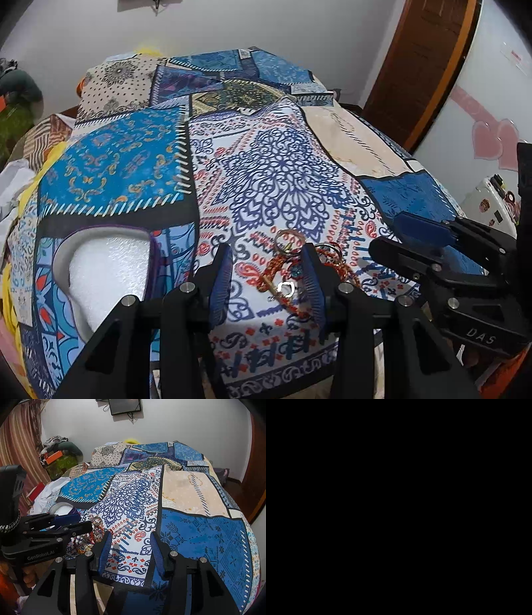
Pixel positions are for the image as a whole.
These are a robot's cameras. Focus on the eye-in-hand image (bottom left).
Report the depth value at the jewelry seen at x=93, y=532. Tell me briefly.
The depth of the jewelry seen at x=93, y=532 is 6.2 in.
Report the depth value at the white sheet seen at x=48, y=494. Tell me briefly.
The depth of the white sheet seen at x=48, y=494 is 25.5 in.
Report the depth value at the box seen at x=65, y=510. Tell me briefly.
The depth of the box seen at x=65, y=510 is 9.3 in.
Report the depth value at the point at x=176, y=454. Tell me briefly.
The depth of the point at x=176, y=454 is 21.1 in.
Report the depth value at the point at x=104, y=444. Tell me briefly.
The depth of the point at x=104, y=444 is 25.0 in.
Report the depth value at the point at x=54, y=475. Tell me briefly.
The depth of the point at x=54, y=475 is 52.6 in.
